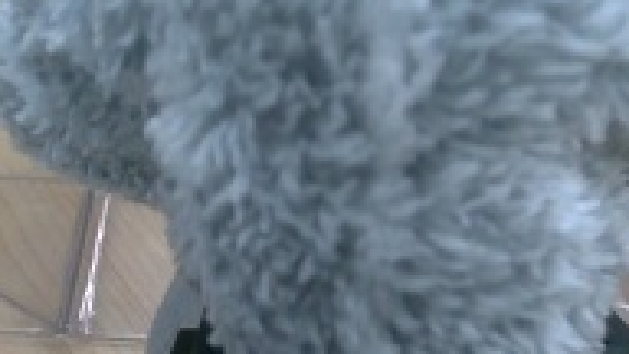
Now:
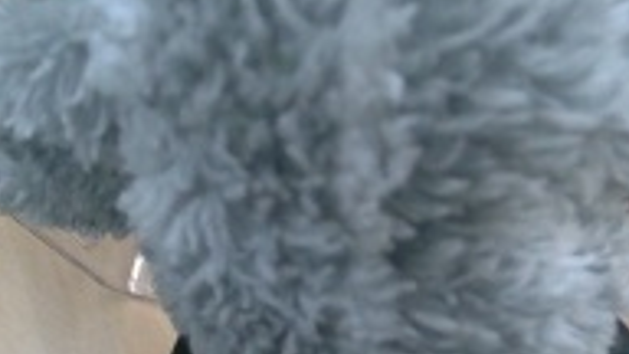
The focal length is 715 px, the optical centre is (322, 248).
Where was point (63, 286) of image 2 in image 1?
out of view
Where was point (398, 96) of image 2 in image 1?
moved
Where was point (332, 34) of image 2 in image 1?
moved
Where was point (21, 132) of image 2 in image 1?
moved
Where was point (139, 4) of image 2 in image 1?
moved
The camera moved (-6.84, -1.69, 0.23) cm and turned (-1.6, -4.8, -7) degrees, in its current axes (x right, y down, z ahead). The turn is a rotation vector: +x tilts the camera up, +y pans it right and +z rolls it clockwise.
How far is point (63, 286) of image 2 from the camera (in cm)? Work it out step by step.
Same point in image 1: out of view, so can't triangulate
Depth by eye ≈ 20.8 cm
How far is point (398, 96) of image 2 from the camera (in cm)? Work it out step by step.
Same point in image 1: it moved, so can't triangulate
Depth by eye ≈ 5.9 cm
